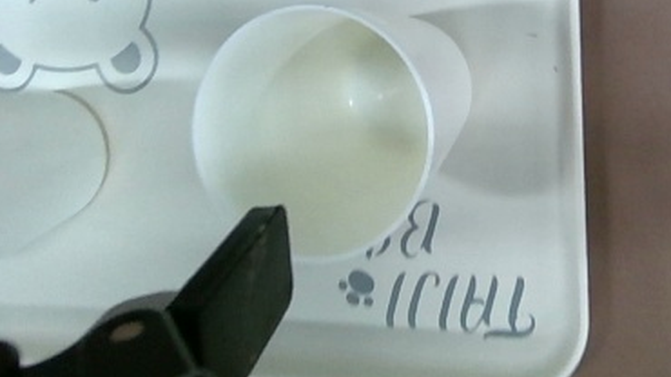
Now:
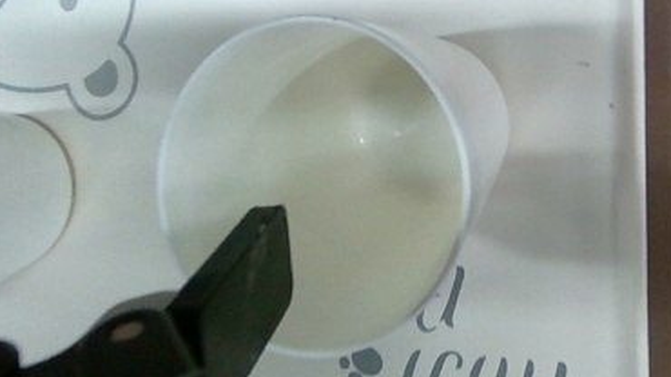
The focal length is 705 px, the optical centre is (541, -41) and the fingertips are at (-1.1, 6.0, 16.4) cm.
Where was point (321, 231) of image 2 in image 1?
[319, 176]
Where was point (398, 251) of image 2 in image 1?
[382, 188]
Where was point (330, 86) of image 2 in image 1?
[324, 59]
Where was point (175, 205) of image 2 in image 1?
[200, 167]
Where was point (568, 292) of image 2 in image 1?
[523, 222]
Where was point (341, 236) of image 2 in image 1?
[336, 180]
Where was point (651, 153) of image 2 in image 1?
[587, 107]
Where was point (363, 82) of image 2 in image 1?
[351, 54]
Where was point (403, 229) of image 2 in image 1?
[386, 173]
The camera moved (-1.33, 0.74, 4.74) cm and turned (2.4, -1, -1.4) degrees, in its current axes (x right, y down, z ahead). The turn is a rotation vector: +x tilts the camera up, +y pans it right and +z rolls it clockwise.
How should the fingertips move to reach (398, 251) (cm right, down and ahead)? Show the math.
Match in image 1: (382, 188)
Lens distortion: small
Corrected for the turn = (382, 188) rotated by (-2.4, 1, 1.4) degrees = (387, 216)
Shift in y = 216 - 251 = -35 px
Pixels from centre = 216 - (-41) = 257 px
Depth = (focal length * move down - pixels from centre * move ahead) / shift = (705 * 0.74 - 257 * 4.74) / (-35) = (521.7 - 1218.18) / (-35) = -696.48 / (-35) = 19.9 cm
Right of the camera = (x - centre x) * depth / focal length = (398 - 541) * 19.9 / 705 = -4.0 cm
Down from the camera = (y - centre y) * depth / focal length = (251 - (-41)) * 19.9 / 705 = 8.2 cm
From the fingertips = (right, down, depth) - fingertips = (-4.0, 8.2, 19.9) - (-1.1, 6.0, 16.4) = (-2.9, 2.2, 3.5) cm
Between the fingers? no
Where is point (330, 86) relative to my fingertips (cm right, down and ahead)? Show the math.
Match in image 1: (324, 59)
Lens distortion: small
Corrected for the turn = (324, 59) rotated by (-2.4, 1, 1.4) degrees = (333, 84)
Shift in x = 333 - 330 = 3 px, too small to triangulate
Depth by eye ~ 22.4 cm
Right of the camera = (x - centre x) * depth / focal length = (330 - 541) * 22.4 / 705 = -6.7 cm
Down from the camera = (y - centre y) * depth / focal length = (86 - (-41)) * 22.4 / 705 = 4.0 cm
From the fingertips = (right, down, depth) - fingertips = (-6.7, 4.0, 22.4) - (-1.1, 6.0, 16.4) = (-5.6, -2.0, 6.0) cm
Between the fingers? no
